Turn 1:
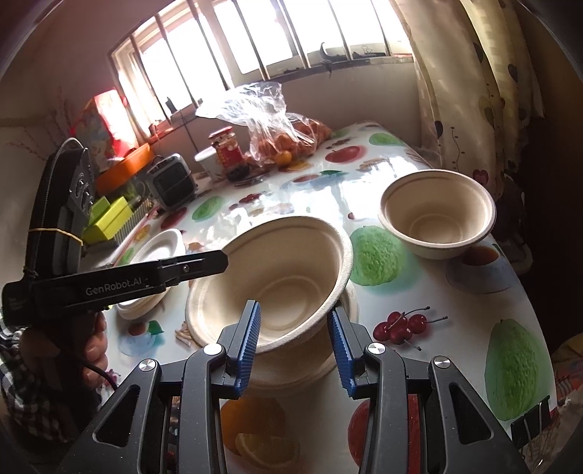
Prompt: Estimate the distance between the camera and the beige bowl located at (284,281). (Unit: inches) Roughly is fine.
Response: 8 inches

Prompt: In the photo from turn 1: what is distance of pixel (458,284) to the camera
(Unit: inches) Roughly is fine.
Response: 7 inches

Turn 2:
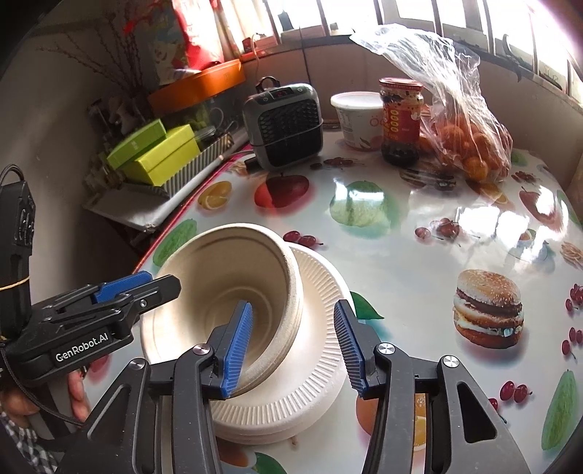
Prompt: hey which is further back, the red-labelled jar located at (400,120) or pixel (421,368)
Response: the red-labelled jar located at (400,120)

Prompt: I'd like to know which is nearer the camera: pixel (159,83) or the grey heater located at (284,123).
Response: the grey heater located at (284,123)

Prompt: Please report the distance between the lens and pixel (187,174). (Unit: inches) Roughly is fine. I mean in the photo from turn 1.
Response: 21 inches

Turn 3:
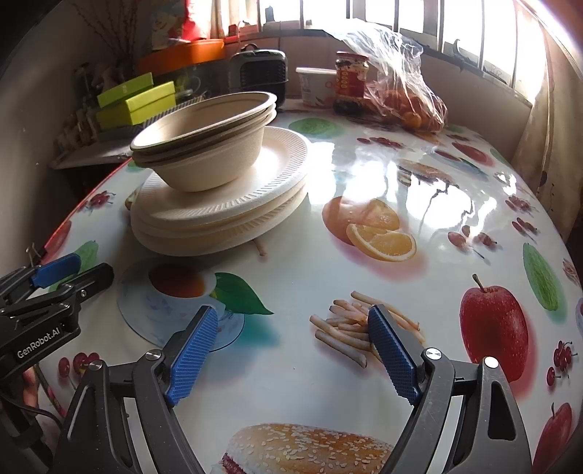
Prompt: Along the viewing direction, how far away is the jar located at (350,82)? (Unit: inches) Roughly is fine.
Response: 13 inches

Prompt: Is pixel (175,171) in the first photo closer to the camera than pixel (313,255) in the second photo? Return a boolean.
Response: false

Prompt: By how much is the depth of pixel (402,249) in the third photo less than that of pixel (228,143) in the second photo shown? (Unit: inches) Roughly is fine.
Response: 14 inches

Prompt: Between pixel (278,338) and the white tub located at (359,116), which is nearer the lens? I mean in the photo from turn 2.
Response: pixel (278,338)

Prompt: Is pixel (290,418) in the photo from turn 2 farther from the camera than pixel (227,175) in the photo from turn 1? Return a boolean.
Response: false

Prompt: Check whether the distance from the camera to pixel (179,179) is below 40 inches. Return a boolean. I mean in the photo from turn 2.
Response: true

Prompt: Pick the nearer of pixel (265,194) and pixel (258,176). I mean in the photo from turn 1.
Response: pixel (265,194)

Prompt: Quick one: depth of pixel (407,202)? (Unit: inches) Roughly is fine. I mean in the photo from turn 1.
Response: 9 inches

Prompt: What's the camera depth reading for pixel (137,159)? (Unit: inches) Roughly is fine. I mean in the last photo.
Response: 5 inches

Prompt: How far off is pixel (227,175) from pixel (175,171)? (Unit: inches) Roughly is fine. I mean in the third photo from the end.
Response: 6 inches

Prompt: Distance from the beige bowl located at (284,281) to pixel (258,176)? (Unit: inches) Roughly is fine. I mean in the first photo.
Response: 15 inches

